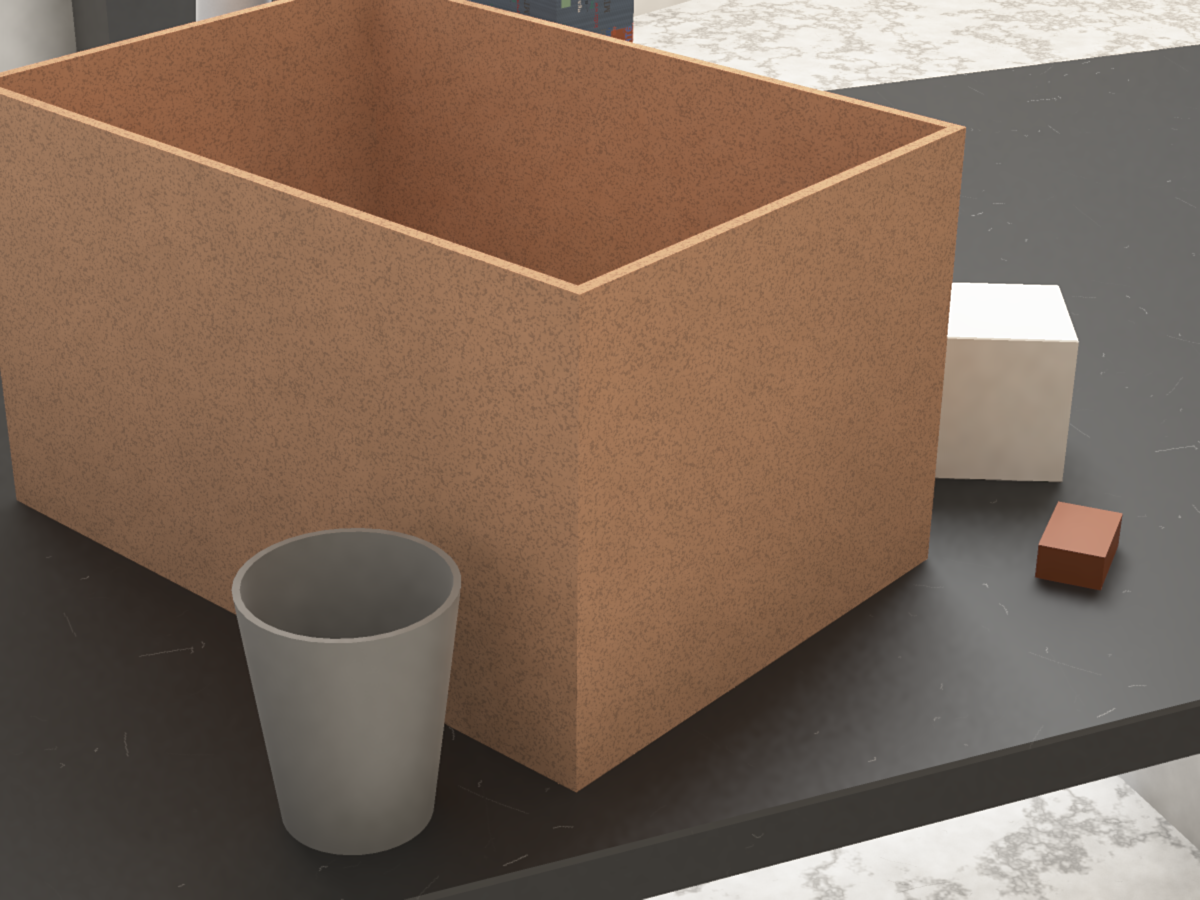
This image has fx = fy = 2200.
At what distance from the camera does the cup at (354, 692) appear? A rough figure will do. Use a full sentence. The cup at (354, 692) appears at a camera distance of 81 cm.
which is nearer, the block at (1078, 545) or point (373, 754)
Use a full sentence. Of the two, the block at (1078, 545) and point (373, 754), the one nearest the camera is point (373, 754).
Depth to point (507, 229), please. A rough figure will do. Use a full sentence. From the lens, point (507, 229) is about 118 cm away.
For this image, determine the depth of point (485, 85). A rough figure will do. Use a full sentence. The distance between the camera and point (485, 85) comes out to 116 cm.
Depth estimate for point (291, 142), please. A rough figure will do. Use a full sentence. The scene depth at point (291, 142) is 118 cm.
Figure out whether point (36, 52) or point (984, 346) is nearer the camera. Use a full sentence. Comparing point (984, 346) and point (36, 52), the smaller distance from the camera belongs to point (984, 346).
